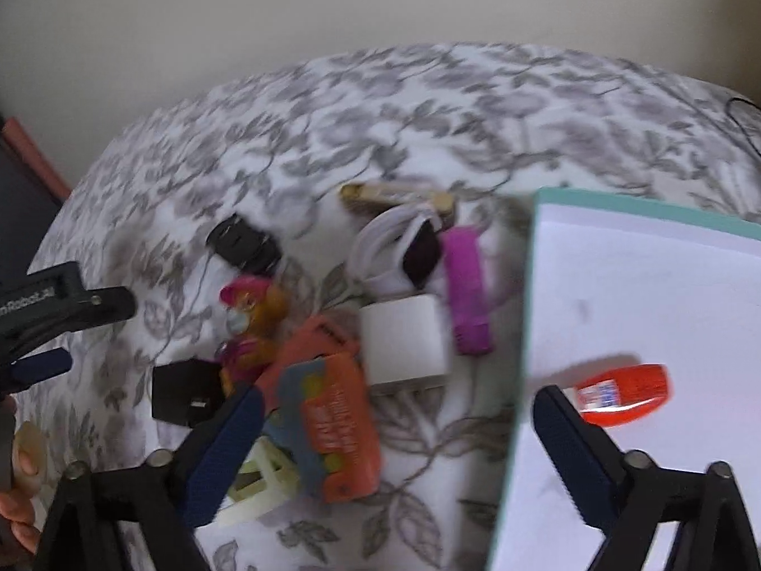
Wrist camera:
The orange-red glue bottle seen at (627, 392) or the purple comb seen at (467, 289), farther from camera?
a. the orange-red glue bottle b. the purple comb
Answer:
b
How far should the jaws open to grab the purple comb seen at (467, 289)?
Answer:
2.2 cm.
